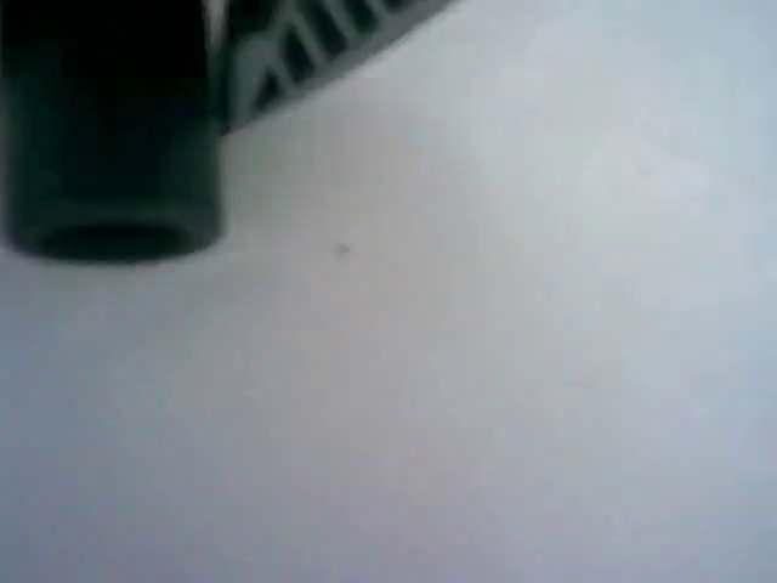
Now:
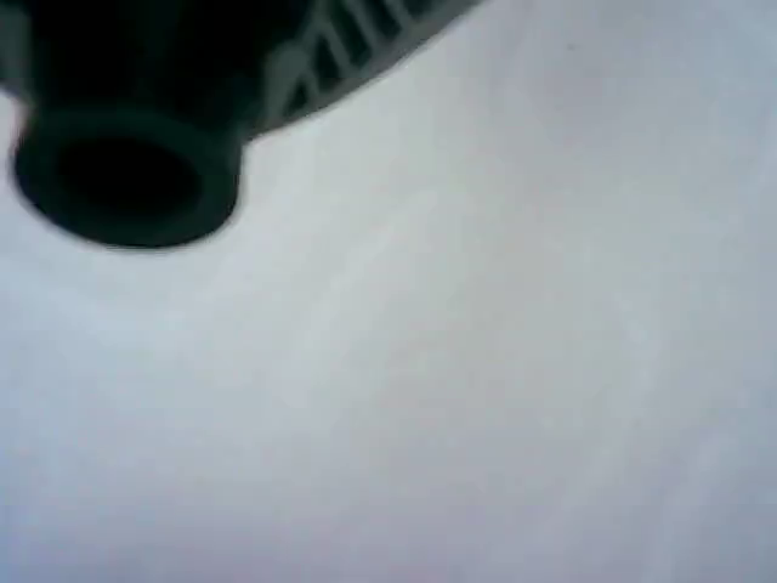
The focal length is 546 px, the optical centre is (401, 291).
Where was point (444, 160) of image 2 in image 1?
[606, 547]
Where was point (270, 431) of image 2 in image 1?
out of view
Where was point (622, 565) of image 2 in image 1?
out of view
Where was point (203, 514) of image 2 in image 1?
out of view
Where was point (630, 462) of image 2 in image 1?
out of view
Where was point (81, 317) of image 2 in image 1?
out of view
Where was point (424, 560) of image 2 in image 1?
out of view
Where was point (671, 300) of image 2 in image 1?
out of view
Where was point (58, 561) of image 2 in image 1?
out of view
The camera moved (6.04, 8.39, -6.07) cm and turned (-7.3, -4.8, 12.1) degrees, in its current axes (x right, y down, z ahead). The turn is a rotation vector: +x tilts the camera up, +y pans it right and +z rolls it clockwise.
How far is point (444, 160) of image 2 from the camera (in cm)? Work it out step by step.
Same point in image 1: (606, 547)
Lens distortion: small
Corrected for the turn = (606, 547) rotated by (7.3, 4.8, -12.1) degrees = (691, 423)
Shift in y = 423 - 160 = 263 px
Pixels from centre = 423 - 291 = 132 px
Depth = (focal length · move down - pixels from centre · move ahead) / shift = (546 · 8.39 - 132 · (-6.07)) / 263 = (4580.94 - (-801.24)) / 263 = 5382.18 / 263 = 20.5 cm
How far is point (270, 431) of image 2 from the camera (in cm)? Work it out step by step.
Same point in image 1: out of view, so can't triangulate
Depth by eye ≈ 23.3 cm
